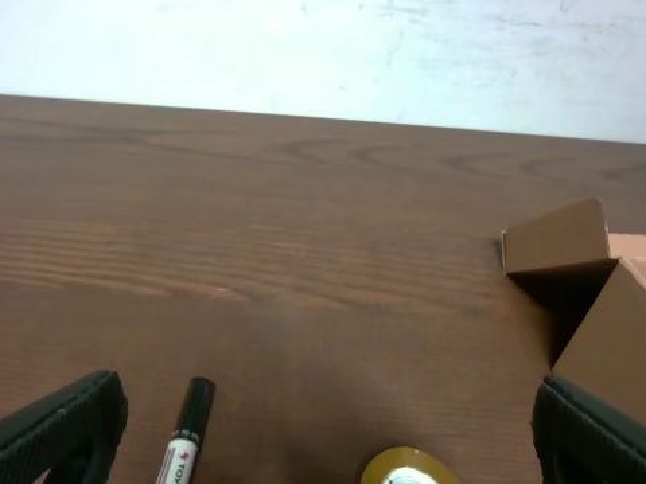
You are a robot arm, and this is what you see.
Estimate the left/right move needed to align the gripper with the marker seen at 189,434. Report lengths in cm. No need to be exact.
About 7 cm left.
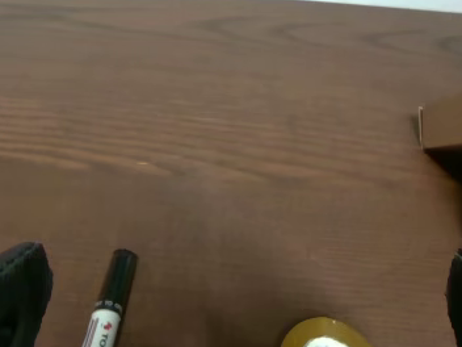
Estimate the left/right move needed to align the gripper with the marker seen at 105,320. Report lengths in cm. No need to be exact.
About 7 cm left.
